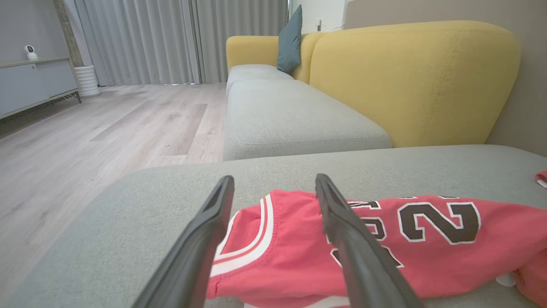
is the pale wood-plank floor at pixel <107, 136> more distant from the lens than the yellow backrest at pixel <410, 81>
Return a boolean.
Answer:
true
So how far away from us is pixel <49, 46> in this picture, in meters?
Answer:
2.241 m
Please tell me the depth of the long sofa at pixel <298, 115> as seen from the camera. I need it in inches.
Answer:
29.6 in
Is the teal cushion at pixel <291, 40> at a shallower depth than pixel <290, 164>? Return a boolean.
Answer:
false
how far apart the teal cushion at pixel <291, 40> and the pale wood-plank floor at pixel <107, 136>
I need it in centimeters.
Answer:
162.4 cm
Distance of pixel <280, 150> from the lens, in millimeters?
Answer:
636 mm
